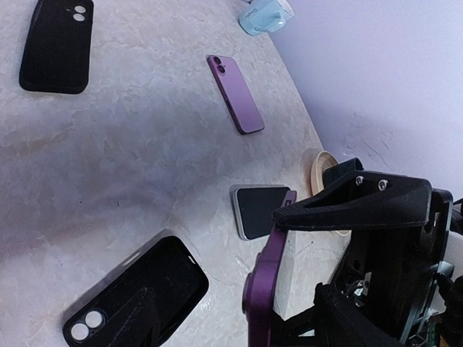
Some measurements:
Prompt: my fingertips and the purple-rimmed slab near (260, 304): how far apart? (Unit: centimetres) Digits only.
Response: 1.7

